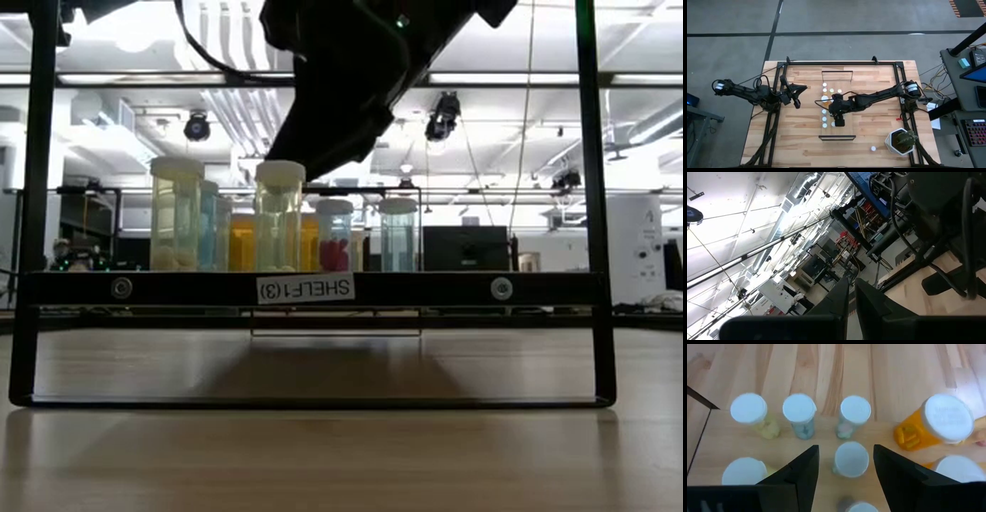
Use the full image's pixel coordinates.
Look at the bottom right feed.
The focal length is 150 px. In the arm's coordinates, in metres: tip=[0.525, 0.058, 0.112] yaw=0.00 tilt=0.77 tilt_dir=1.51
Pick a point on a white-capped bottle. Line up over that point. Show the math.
White-capped bottle: at (851, 458)
Where the gripper would land: (848, 454)
Gap right in the picture ≈ 0.002 m
Gap up in the picture ≈ -0.003 m
Picture right, in the arm's axes = (cos(yaw), sin(yaw)) = (cos(0.00), sin(0.00)) = (1.000, 0.000)
Picture up, in the arm's axes = (-sin(yaw), cos(yaw)) = (0.000, 1.000)
Move = gap right * picture right + gap up * picture up = 0.002 * (1.000, 0.000) + (-0.003) * (0.000, 1.000) = (0.002, -0.003) m
Goal = tip + move = (0.525, 0.058) + (0.002, -0.003) = (0.527, 0.055) m
Length of the move = sqrt(0.002^2 + (-0.003)^2) = 0.004 m
Lined up before moving (within 0.02 m)? 0.004 < 0.02, so yes
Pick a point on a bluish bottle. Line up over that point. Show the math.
Bluish bottle: at (799, 411)
Where the gripper would land: (848, 454)
Gap right in the picture ≈ -0.039 m
Gap up in the picture ≈ 0.033 m
Picture right, in the arm's axes = (cos(yaw), sin(yaw)) = (cos(0.00), sin(0.00)) = (1.000, 0.000)
Picture up, in the arm's axes = (-sin(yaw), cos(yaw)) = (0.000, 1.000)
Move = gap right * picture right + gap up * picture up = -0.039 * (1.000, 0.000) + 0.033 * (0.000, 1.000) = (-0.039, 0.033) m
Goal = tip + move = (0.525, 0.058) + (-0.039, 0.033) = (0.486, 0.091) m
Length of the move = sqrt((-0.039)^2 + 0.033^2) = 0.051 m
Lined up before moving (within 0.02 m)? 0.051 >= 0.02, so no
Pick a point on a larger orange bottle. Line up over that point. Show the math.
Larger orange bottle: at (934, 423)
Where the gripper would land: (848, 454)
Gap right in the picture ≈ 0.073 m
Gap up in the picture ≈ 0.027 m
Picture right, in the arm's axes = (cos(yaw), sin(yaw)) = (cos(0.00), sin(0.00)) = (1.000, 0.000)
Picture up, in the arm's axes = (-sin(yaw), cos(yaw)) = (0.000, 1.000)
Move = gap right * picture right + gap up * picture up = 0.073 * (1.000, 0.000) + 0.027 * (0.000, 1.000) = (0.073, 0.027) m
Goal = tip + move = (0.525, 0.058) + (0.073, 0.027) = (0.598, 0.085) m
Length of the move = sqrt(0.073^2 + 0.027^2) = 0.078 m
Lined up before moving (within 0.02 m)? 0.078 >= 0.02, so no
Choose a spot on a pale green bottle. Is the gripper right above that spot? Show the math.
Pale green bottle: at (854, 411)
Where the gripper would land: (848, 454)
Gap right in the picture ≈ 0.006 m
Gap up in the picture ≈ 0.035 m
Picture right, in the arm's axes = (cos(yaw), sin(yaw)) = (cos(0.00), sin(0.00)) = (1.000, 0.000)
Picture up, in the arm's axes = (-sin(yaw), cos(yaw)) = (0.000, 1.000)
Move = gap right * picture right + gap up * picture up = 0.006 * (1.000, 0.000) + 0.035 * (0.000, 1.000) = (0.006, 0.035) m
Goal = tip + move = (0.525, 0.058) + (0.006, 0.035) = (0.531, 0.093) m
Length of the move = sqrt(0.006^2 + 0.035^2) = 0.036 m
Lined up (within 0.02 m)? 0.036 >= 0.02, so no
